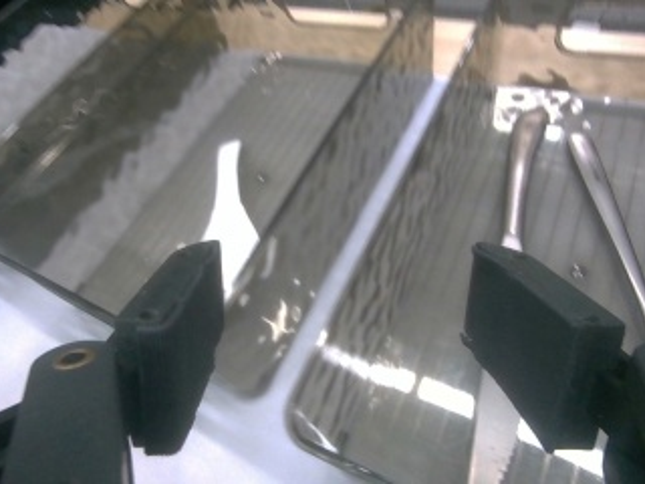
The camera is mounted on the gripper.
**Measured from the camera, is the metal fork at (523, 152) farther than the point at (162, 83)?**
No.

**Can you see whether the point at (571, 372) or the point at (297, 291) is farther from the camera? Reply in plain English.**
The farther one is the point at (297, 291).

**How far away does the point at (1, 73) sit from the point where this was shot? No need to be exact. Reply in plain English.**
It's 37 centimetres away.

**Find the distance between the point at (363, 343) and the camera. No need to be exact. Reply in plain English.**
The camera is 19 centimetres from the point at (363, 343).

